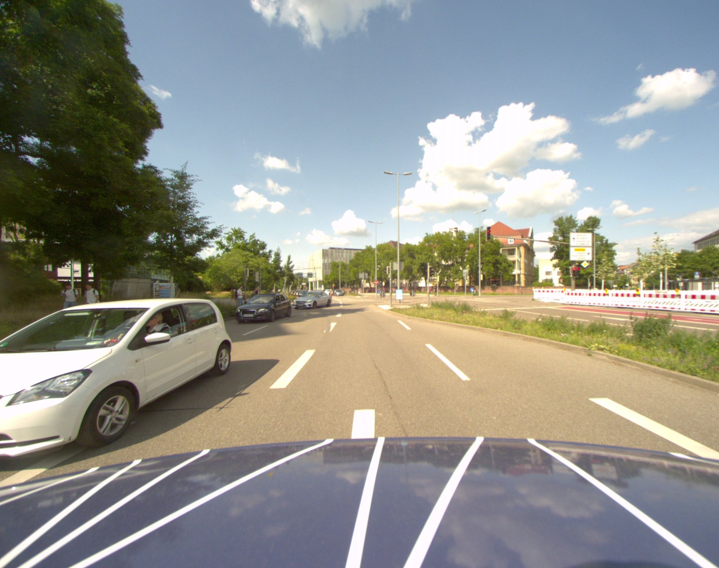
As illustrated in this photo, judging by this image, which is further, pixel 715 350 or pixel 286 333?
pixel 286 333

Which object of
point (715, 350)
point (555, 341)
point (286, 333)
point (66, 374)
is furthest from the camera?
point (286, 333)

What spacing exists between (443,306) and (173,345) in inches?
580

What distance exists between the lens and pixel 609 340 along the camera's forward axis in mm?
6914

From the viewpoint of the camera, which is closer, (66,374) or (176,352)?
(66,374)

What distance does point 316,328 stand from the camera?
12899mm

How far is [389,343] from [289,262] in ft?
123

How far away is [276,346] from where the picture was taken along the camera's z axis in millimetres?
8989

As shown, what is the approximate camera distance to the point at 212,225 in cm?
1457

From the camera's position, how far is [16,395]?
2.90m

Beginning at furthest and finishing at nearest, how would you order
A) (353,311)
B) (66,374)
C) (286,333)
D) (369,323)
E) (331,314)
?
(353,311) → (331,314) → (369,323) → (286,333) → (66,374)

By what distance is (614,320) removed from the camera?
12501mm

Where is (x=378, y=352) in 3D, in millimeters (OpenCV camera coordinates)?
(521, 1770, 7492)

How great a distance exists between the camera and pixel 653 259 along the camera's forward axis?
22.0 m

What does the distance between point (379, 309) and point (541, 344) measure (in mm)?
15376

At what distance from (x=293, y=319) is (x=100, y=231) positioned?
1053cm

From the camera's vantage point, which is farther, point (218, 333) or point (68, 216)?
point (68, 216)

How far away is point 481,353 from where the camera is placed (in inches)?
269

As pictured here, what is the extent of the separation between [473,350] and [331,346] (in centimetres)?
397

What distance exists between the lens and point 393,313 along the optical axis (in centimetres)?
1685

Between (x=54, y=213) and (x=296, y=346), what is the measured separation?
12594 mm

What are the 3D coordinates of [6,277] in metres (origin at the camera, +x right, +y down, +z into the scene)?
(-23.31, -0.39, 21.43)

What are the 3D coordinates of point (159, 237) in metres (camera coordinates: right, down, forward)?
(-8.09, -1.87, 12.71)
